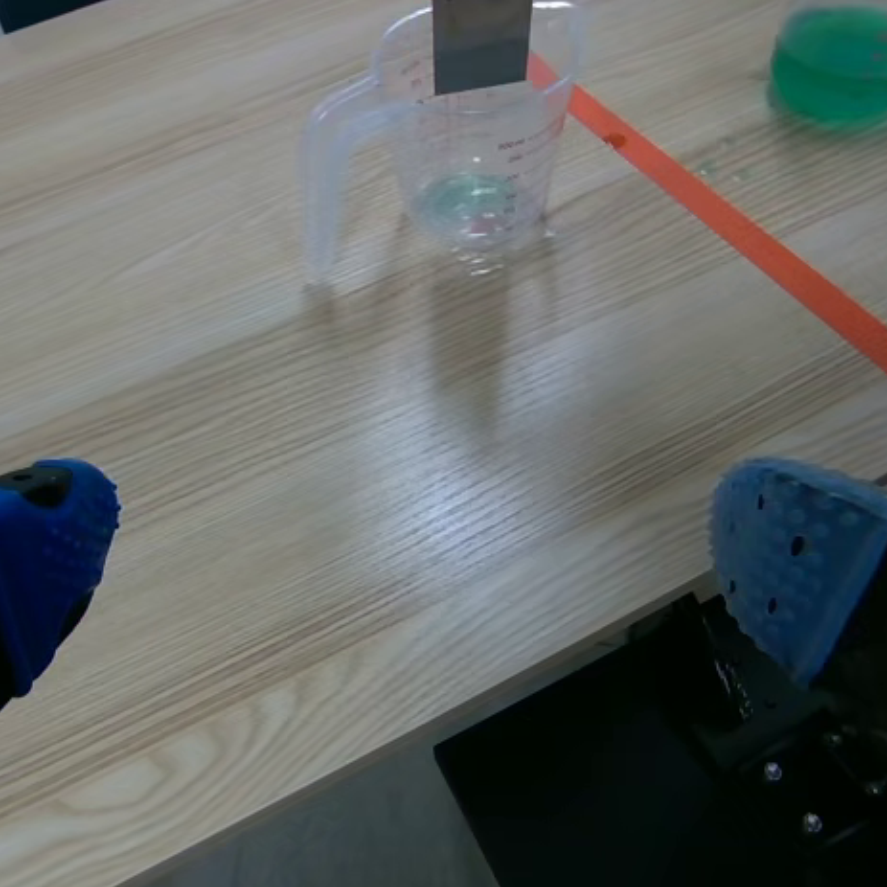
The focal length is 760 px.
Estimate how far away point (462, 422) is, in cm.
32.6
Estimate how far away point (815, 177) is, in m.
0.38
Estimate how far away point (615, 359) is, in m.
0.34
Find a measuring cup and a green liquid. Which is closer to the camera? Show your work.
Measuring cup: pixel (474, 152), depth ≈ 32.4 cm
Green liquid: pixel (849, 64), depth ≈ 37.6 cm
Comparison: 32.4 < 37.6
Closer: measuring cup
